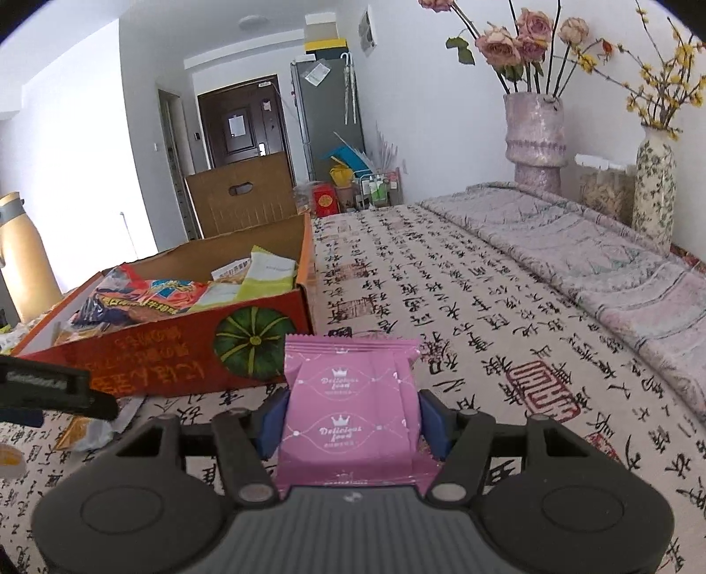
the pink packet at (351, 411) range from camera (millimetres): 126
camera-to-pixel (162, 135) distance (millimetres): 2566
pixel (422, 305) z distance from camera (millimetres): 296
